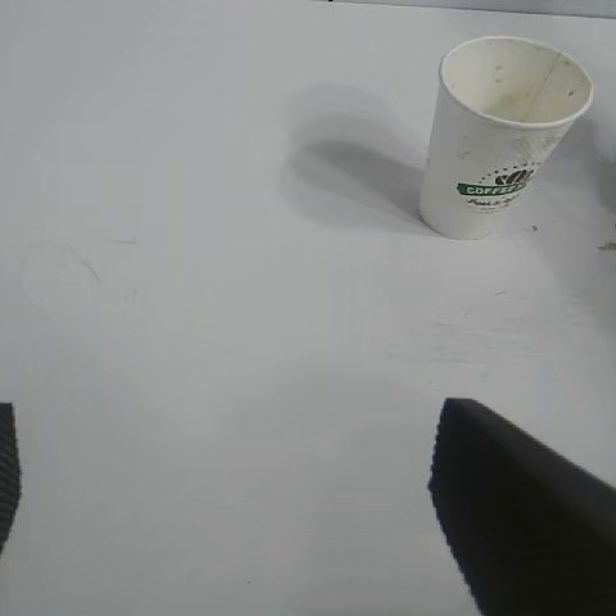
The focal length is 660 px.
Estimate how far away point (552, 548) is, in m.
0.086
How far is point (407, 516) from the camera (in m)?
0.362
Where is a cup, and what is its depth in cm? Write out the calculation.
Location: (499, 135)
Opposite edges: (437, 93), (537, 171)
Span in the image = sqrt((537 - 437)^2 + (171 - 93)^2) = 127 px
Real span: about 7.9 cm
Depth = focal length * real span / span in the image = 660 * 7.9 / 127 = 41.1 cm
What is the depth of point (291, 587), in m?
0.341
